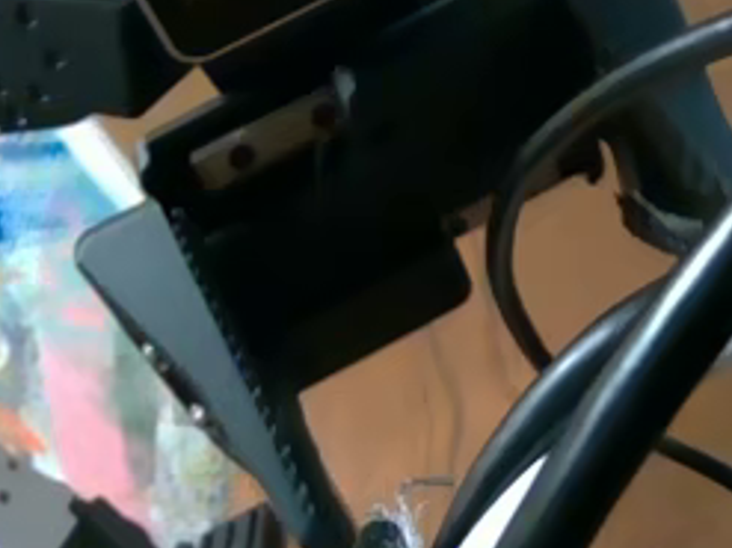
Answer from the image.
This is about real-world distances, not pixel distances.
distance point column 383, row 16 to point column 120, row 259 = 7.8 centimetres
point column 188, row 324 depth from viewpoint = 18.8 centimetres
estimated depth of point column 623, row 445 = 7.4 centimetres
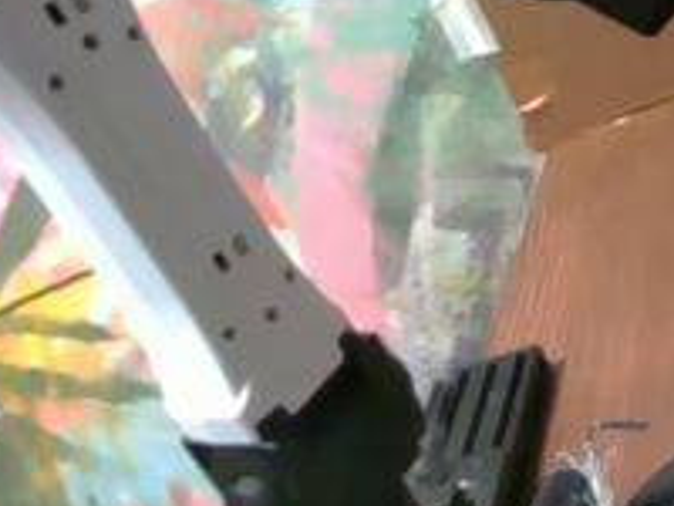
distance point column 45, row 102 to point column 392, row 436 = 19.3 centimetres
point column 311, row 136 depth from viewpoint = 109.8 centimetres
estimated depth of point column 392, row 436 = 47.4 centimetres
